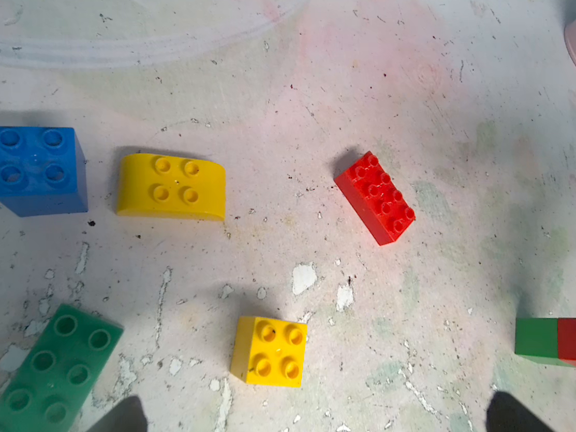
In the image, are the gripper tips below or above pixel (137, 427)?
above

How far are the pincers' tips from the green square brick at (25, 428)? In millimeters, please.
~147 mm

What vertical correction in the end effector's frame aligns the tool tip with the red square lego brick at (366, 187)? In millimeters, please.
down by 23 mm

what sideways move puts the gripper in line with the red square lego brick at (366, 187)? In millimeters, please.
right by 38 mm

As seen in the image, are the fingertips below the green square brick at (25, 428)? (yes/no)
no

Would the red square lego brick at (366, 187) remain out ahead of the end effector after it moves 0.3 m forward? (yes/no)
no

